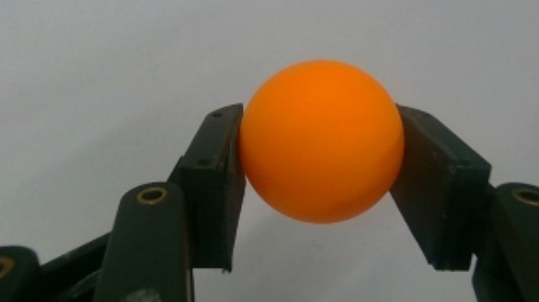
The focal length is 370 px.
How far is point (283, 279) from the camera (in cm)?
15.4
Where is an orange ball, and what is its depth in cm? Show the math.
Position in the image: (321, 125)
Edges: (239, 141), (402, 141)
Size in pixels = 402 - 239 = 163 px
Actual size ~ 4.0 cm
Depth = focal length * actual size / size in pixels = 370 * 4.0 / 163 = 9.1 cm
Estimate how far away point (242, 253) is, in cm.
15.7
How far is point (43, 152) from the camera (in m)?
0.164
